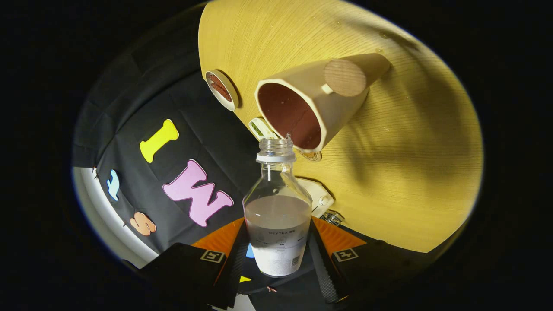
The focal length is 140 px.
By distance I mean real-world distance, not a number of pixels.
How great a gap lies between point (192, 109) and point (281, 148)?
0.811 m

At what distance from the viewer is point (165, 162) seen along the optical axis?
59.3 cm

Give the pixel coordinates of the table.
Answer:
(414, 142)

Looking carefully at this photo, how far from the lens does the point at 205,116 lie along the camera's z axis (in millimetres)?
666

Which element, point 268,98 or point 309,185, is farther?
point 309,185

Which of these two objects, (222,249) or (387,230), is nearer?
(222,249)

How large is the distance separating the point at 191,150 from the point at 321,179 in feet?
2.132

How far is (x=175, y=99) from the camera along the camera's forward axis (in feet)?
2.014

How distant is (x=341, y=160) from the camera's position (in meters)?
0.324

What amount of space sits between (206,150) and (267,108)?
615mm

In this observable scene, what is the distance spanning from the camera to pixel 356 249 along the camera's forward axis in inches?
2.62

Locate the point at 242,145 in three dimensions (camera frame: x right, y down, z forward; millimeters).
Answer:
(-198, -92, 709)

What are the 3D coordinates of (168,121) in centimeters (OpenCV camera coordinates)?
(-65.8, -26.7, 60.4)

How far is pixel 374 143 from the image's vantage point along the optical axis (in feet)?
0.683

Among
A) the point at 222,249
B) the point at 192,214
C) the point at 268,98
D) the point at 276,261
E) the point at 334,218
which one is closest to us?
the point at 222,249

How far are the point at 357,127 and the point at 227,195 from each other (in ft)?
2.191

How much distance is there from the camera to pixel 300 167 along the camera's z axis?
54.6 centimetres

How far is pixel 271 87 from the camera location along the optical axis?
0.434 ft

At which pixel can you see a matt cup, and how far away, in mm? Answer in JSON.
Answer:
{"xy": [317, 101], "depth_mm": 96}
